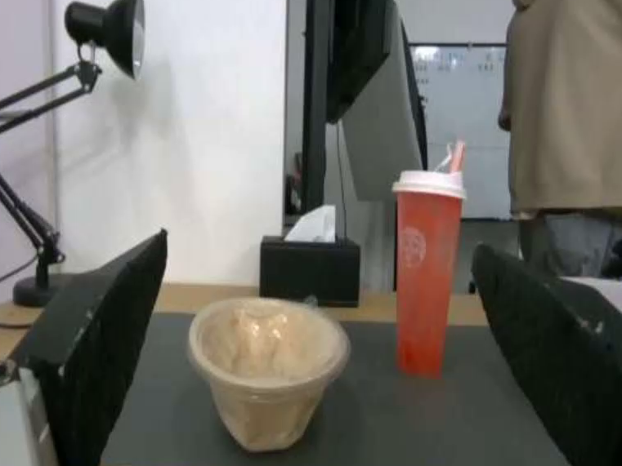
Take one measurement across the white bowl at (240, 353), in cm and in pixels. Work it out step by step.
True size ≈ 14.0 cm
Endpoints: (191, 324), (319, 401)
Size in pixels = √((319 - 191)² + (401 - 324)²) = 149 px
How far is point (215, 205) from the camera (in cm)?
92.1
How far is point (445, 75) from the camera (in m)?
2.618
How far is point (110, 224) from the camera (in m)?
0.932
